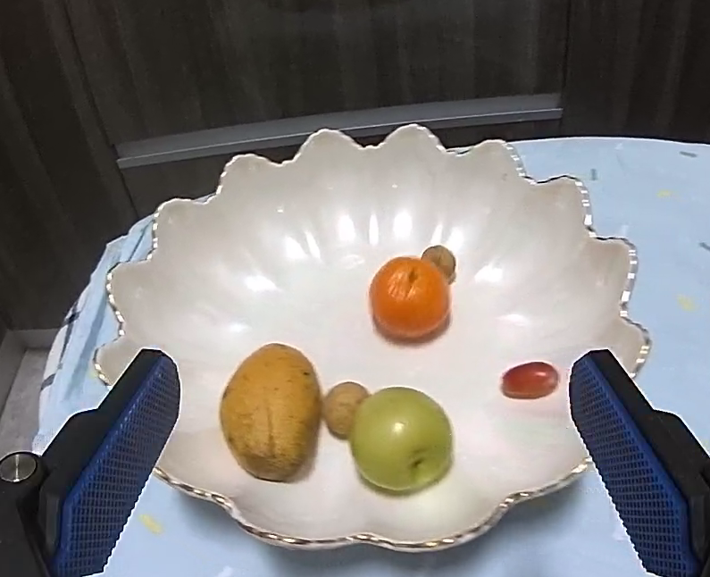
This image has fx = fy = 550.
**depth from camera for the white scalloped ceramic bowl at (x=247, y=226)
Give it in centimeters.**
36.1 centimeters.

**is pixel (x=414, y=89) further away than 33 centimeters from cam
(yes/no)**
Yes.

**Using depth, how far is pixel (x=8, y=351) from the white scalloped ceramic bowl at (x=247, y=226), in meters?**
0.837 meters.

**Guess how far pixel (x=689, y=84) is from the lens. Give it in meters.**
0.610 meters.

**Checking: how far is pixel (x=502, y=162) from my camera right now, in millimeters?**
345 millimeters.

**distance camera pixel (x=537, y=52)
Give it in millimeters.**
584 millimeters.

